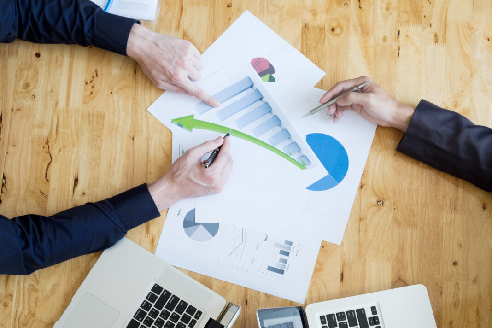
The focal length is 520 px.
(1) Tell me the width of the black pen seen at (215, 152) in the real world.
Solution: 0.9 centimeters.
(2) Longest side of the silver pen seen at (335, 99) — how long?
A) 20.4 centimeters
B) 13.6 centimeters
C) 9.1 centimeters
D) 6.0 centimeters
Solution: B) 13.6 centimeters
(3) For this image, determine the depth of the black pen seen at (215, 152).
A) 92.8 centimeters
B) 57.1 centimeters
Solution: A) 92.8 centimeters
